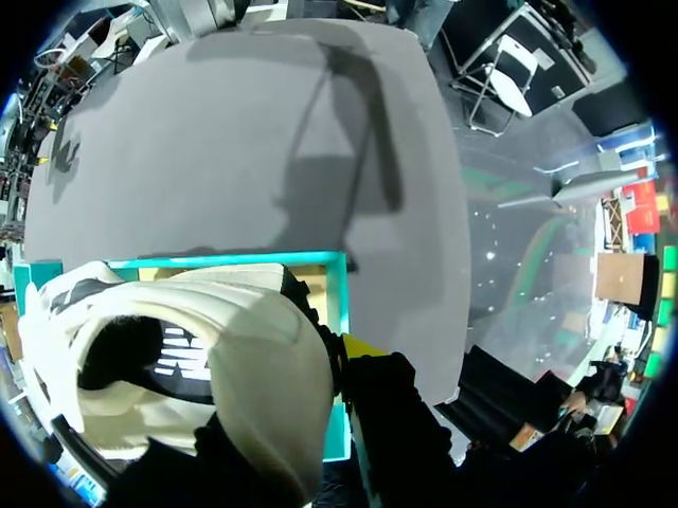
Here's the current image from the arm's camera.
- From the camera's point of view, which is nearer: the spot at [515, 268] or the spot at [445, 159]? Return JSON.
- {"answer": "spot at [445, 159]"}
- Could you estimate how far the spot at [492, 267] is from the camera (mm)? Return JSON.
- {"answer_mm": 1269}
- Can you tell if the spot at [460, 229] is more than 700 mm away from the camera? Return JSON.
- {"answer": false}
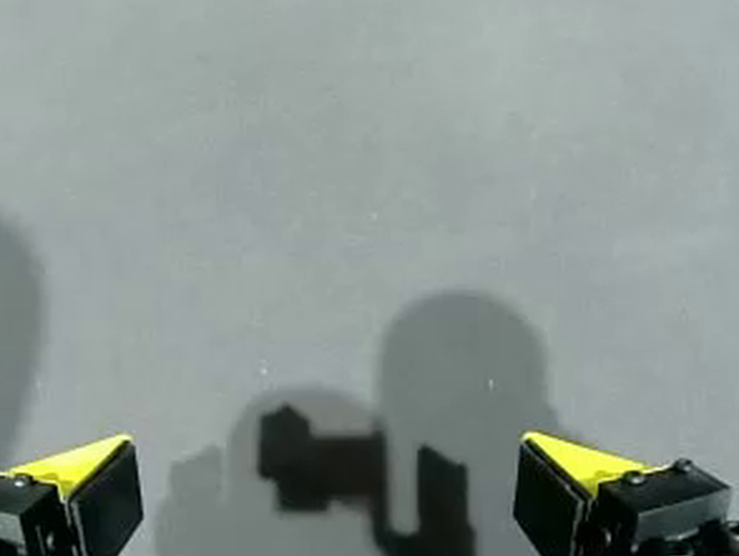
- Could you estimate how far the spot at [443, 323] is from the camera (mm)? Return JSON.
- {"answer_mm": 235}
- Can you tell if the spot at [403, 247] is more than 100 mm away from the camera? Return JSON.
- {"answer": true}
